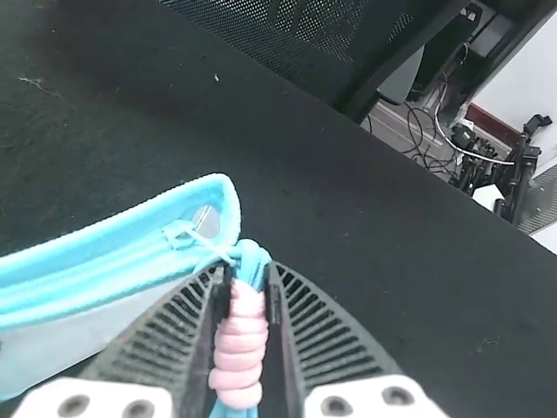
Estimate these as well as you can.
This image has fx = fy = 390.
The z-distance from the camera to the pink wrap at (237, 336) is 12.4 cm.
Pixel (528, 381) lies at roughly 34.9 cm from the camera.
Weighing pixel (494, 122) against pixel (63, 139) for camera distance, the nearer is pixel (63, 139).
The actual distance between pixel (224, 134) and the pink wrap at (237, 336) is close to 30.9 cm.
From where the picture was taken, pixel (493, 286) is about 38.9 cm away.
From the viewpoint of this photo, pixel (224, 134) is 40.8 cm away.
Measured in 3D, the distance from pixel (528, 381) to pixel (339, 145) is 28.3 cm.
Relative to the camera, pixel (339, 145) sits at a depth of 43.4 cm.
